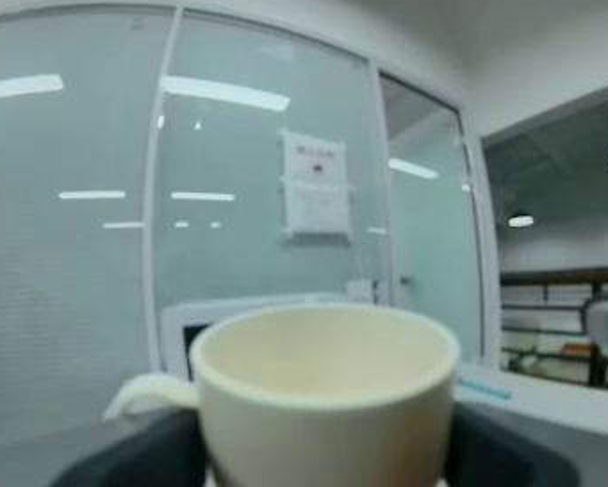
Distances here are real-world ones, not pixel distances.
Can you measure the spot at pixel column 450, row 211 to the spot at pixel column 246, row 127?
5.1 feet
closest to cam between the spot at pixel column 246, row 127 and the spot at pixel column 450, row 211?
The spot at pixel column 246, row 127
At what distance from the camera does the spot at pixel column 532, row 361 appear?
5.3 feet
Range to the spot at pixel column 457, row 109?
6.1 feet
